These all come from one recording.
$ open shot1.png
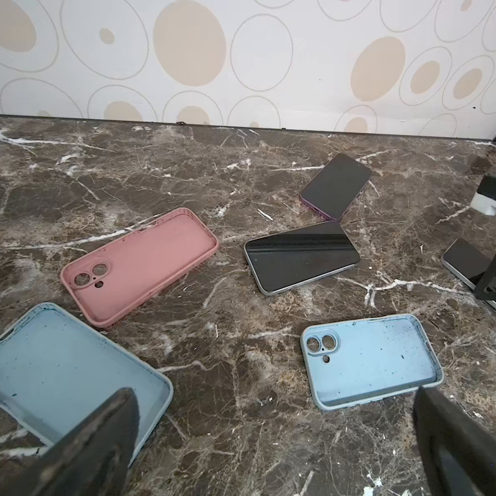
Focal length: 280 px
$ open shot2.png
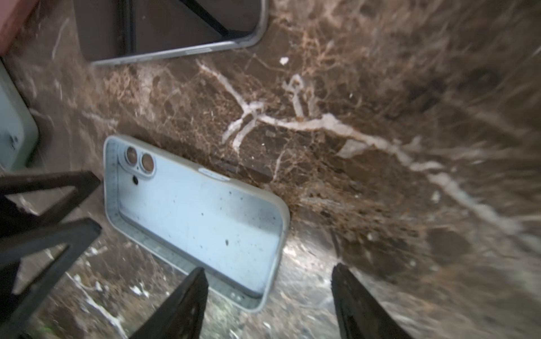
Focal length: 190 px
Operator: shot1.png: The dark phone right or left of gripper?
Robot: right
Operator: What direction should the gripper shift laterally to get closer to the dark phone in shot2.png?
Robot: left
